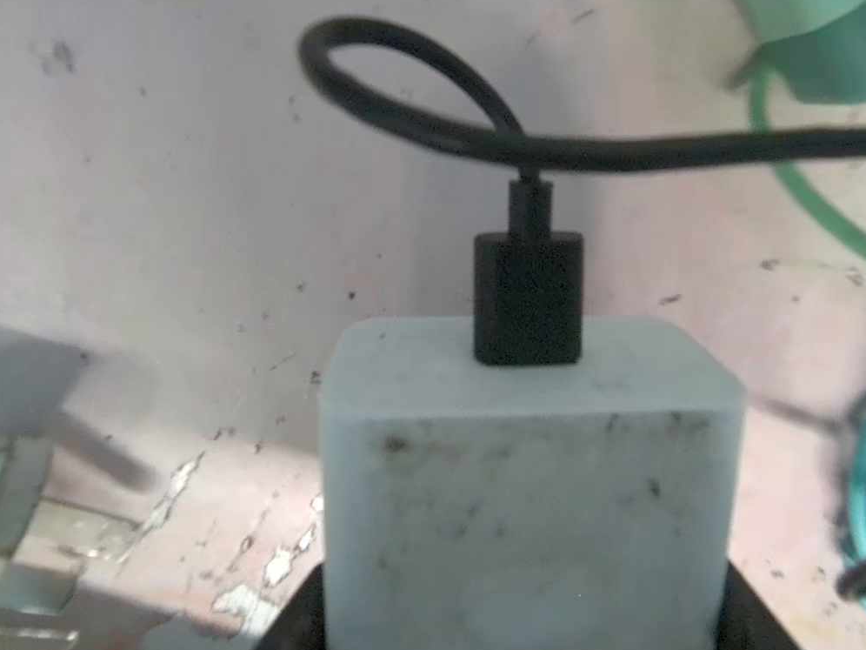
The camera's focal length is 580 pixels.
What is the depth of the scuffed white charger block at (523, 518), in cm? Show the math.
Actual size ~ 4.9 cm
Edge pixels: (325, 518), (729, 518)
Apparent size = 729 - 325 = 404 px
Distance from the camera = focal length * actual size / apparent size = 580 * 4.9 / 404 = 7.0 cm
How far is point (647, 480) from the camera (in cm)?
7.0
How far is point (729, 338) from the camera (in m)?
0.126
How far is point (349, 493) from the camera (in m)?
0.068
